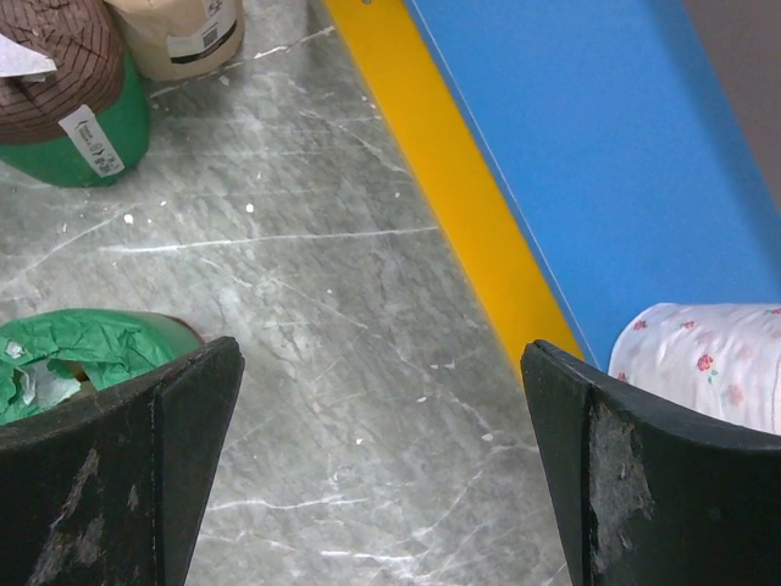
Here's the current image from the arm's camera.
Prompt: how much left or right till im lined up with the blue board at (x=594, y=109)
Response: right by 5.3 inches

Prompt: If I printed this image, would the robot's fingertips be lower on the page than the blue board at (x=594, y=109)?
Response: yes

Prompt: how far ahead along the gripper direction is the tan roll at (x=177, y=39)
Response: 10.5 inches

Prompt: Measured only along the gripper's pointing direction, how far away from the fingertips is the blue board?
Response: 8.7 inches

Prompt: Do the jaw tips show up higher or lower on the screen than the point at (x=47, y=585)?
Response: higher

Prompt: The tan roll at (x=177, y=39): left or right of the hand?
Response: left

